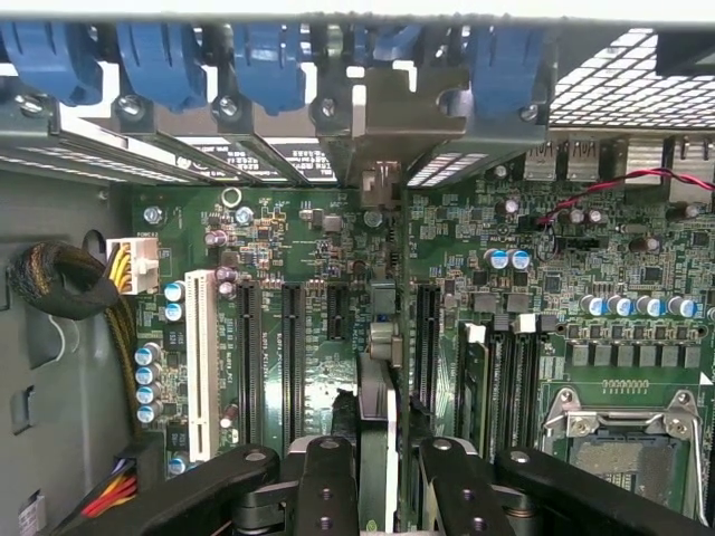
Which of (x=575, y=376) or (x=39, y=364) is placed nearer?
(x=39, y=364)

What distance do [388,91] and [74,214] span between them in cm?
14.4

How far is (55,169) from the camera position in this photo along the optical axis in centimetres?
13.8

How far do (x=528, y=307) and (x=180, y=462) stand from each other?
17.8 cm

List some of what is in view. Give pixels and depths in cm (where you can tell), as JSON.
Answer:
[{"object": "thin flat dark gpu card", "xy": [377, 409]}, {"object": "green motherboard", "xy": [289, 222], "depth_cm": 20.0}]

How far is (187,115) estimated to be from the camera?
0.299 ft

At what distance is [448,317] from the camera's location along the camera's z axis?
0.666 feet

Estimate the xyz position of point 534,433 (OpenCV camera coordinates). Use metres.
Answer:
(0.084, 0.076, 0.207)

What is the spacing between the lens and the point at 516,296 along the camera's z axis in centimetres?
20.1

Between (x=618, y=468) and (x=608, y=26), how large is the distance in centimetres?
22.2

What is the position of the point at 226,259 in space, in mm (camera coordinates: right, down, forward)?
(-59, -6, 200)

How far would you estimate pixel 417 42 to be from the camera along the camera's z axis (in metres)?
0.081

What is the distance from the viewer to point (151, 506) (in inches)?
3.09

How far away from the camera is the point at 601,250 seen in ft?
0.656

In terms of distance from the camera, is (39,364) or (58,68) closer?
(58,68)

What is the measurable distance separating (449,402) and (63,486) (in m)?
0.163

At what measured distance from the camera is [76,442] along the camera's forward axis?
0.574 feet

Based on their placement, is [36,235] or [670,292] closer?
[36,235]
